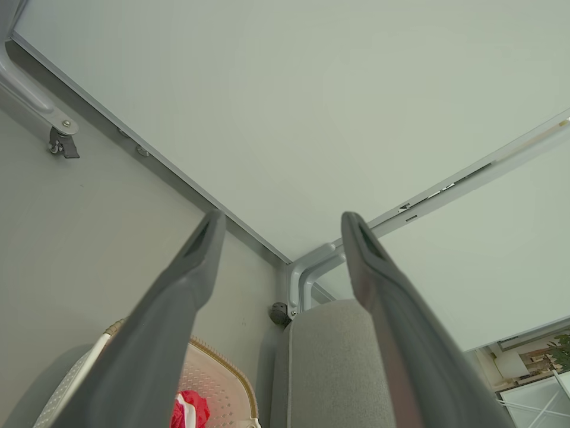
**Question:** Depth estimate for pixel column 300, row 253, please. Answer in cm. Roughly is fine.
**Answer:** Pixel column 300, row 253 sits about 97cm away.

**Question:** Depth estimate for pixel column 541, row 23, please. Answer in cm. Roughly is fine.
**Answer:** Pixel column 541, row 23 sits about 56cm away.

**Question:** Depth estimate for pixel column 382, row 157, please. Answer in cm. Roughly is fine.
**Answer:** Pixel column 382, row 157 sits about 75cm away.

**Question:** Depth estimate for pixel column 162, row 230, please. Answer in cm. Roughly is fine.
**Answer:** Pixel column 162, row 230 sits about 72cm away.

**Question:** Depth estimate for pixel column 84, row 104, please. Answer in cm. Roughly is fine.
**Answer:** Pixel column 84, row 104 sits about 70cm away.

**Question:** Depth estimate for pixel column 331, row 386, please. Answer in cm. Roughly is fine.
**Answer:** Pixel column 331, row 386 sits about 57cm away.

